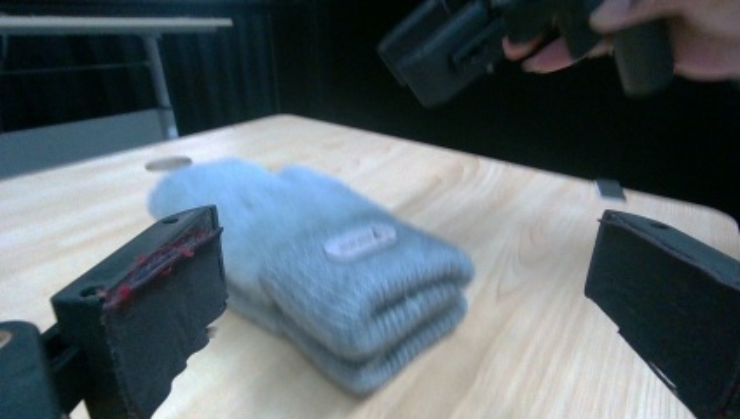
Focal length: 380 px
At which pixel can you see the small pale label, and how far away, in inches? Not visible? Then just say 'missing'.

(360, 241), 6.9 inches

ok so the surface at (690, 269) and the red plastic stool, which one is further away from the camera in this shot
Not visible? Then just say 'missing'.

missing

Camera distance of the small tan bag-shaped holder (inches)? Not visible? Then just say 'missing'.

missing

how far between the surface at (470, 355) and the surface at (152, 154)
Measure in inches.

About 17.5 inches.

